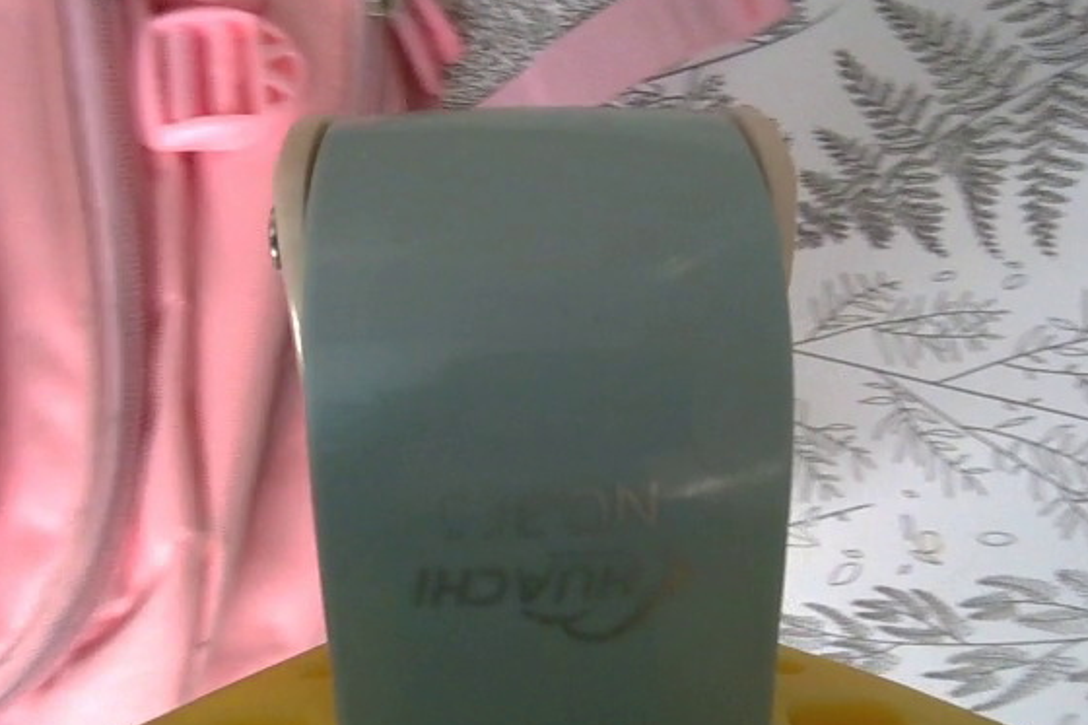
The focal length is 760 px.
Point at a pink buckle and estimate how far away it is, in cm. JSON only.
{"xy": [222, 76], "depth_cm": 18.0}
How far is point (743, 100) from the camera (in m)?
0.21
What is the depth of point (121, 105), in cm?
17.5
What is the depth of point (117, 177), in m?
0.17
